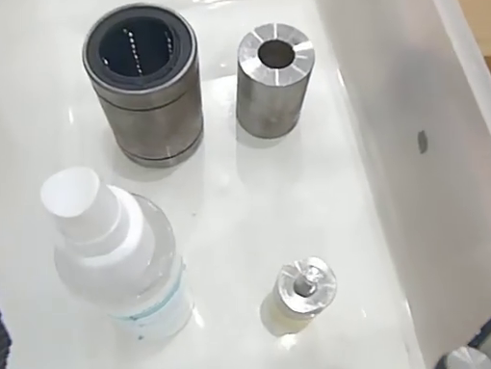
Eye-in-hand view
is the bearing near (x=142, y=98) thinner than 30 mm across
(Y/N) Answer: N
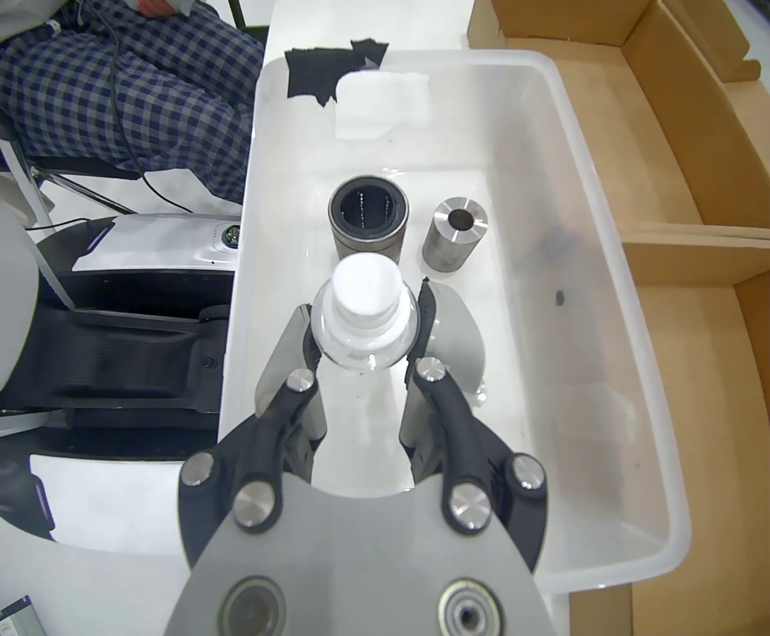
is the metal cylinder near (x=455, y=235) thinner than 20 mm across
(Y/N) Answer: N
